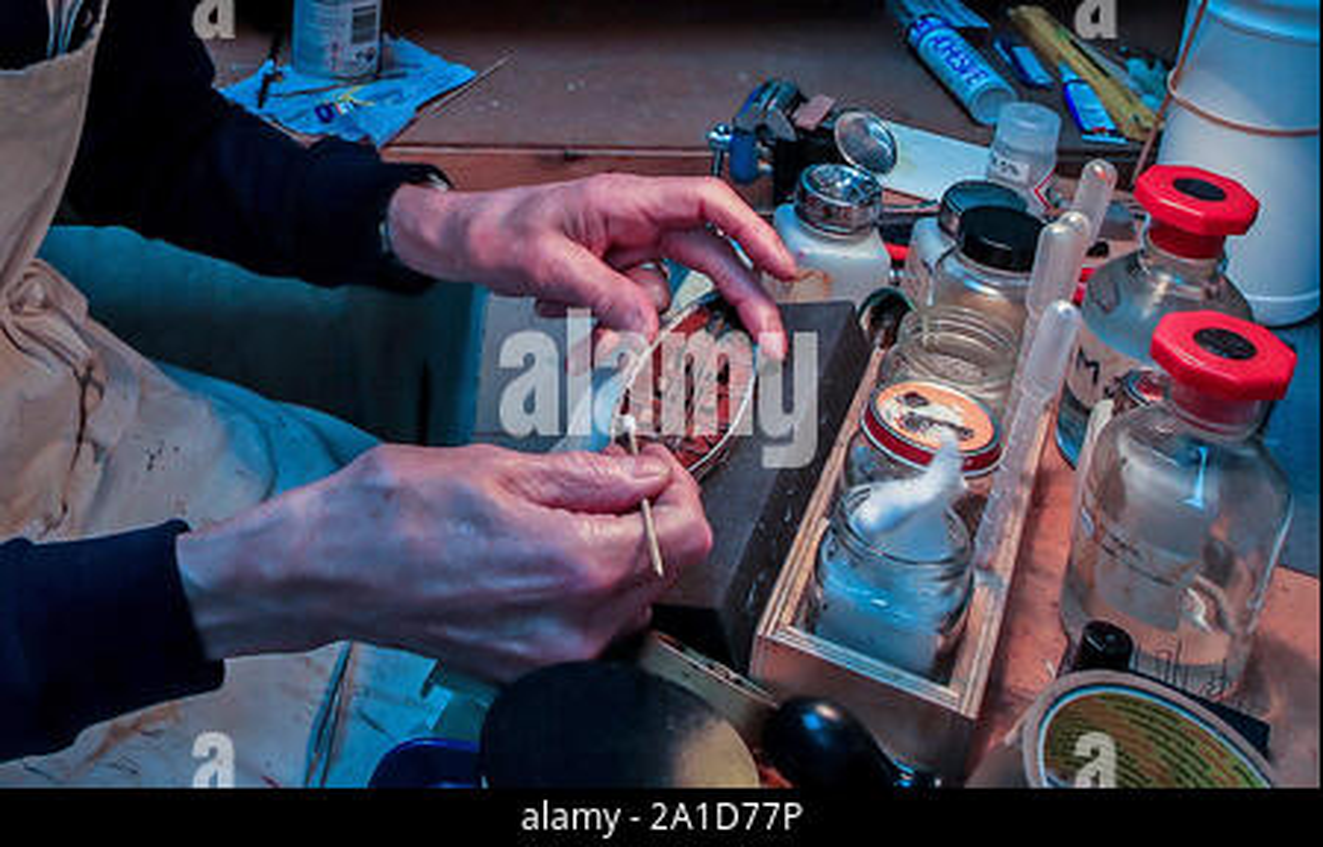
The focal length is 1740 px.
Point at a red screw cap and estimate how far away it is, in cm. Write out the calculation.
Position in the image: (1224, 357)
Edge pixels: (1153, 336), (1289, 374)
Size in pixels = √((1289 - 1153)² + (374 - 336)²) = 141 px
Real size ≈ 4.7 cm
Depth = focal length · real size / size in pixels = 1740 · 4.7 / 141 = 58.0 cm
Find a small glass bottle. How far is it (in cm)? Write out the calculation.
Position in the image: (1186, 507)
Edge pixels: (1153, 674), (1221, 316)
Size in pixels = √((1221 - 1153)² + (674 - 316)²) = 364 px
Real size ≈ 13.4 cm
Depth = focal length · real size / size in pixels = 1740 · 13.4 / 364 = 64.1 cm
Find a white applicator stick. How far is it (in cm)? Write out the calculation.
Position in the image: (645, 501)
Edge pixels: (627, 416), (660, 574)
Size in pixels = √((660 - 627)² + (574 - 416)²) = 161 px
Real size ≈ 6.1 cm
Depth = focal length · real size / size in pixels = 1740 · 6.1 / 161 = 65.9 cm
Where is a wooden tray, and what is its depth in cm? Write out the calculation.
Position in the image: (871, 680)
Edge pixels: (874, 351), (924, 769)
Size in pixels = √((924 - 874)² + (769 - 351)²) = 421 px
Real size ≈ 14.8 cm
Depth = focal length · real size / size in pixels = 1740 · 14.8 / 421 = 61.2 cm
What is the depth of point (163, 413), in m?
0.864
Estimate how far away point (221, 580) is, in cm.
64.0
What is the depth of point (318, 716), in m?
0.784
